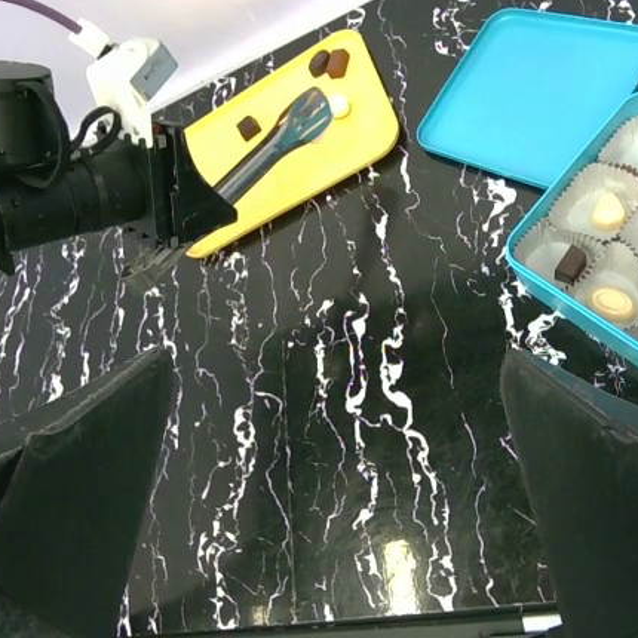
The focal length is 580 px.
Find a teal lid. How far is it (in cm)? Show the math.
Position in the image: (540, 77)
Edges: (486, 169), (584, 19)
Apparent size = sqrt((584 - 486)^2 + (169 - 19)^2) = 179 px
Real size: about 18.9 cm
Depth = focal length * real size / apparent size = 580 * 18.9 / 179 = 61.2 cm
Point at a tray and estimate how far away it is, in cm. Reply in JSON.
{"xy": [356, 140], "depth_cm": 67.0}
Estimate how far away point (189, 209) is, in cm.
47.5
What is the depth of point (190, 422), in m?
0.631
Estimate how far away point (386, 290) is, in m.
0.581
